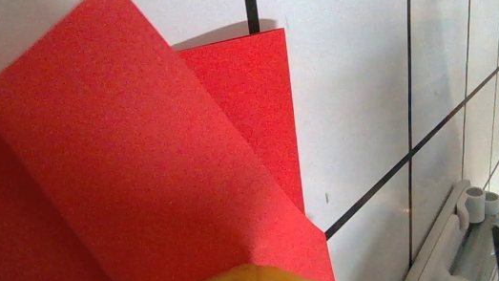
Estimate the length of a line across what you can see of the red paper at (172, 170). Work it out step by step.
True size ~ 3.6 cm
Opposite edges: (84, 243), (231, 123)
Size in pixels = sqrt((231 - 84)**2 + (243 - 123)**2) = 190 px
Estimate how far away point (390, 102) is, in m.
0.155
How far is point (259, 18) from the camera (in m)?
0.091
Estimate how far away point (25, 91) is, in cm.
5.4
